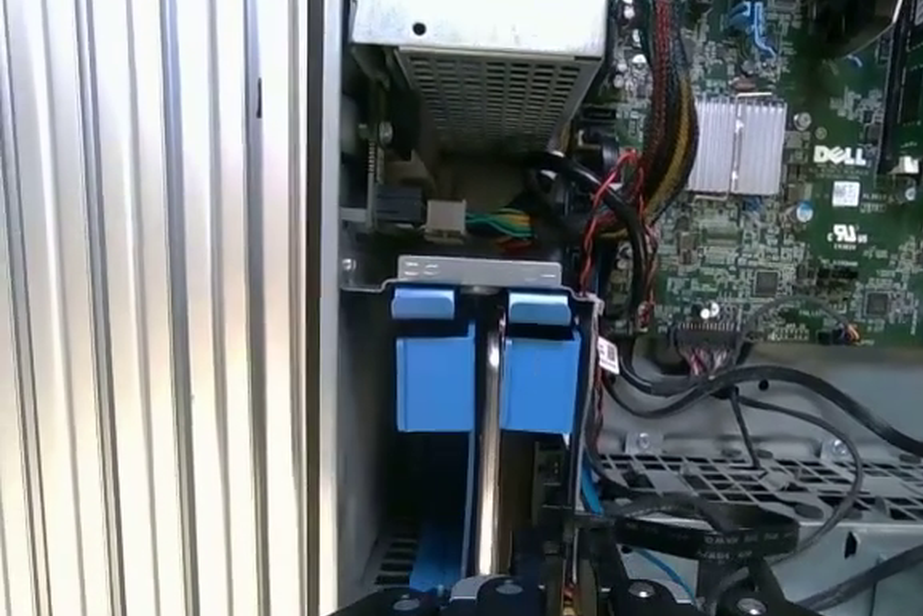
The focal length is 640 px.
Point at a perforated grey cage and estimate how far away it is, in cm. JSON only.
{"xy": [499, 45], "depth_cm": 15.5}
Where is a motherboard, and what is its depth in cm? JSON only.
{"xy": [907, 244], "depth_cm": 31.3}
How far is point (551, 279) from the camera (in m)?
0.173
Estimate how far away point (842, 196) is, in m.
0.307
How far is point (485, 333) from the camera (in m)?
0.182
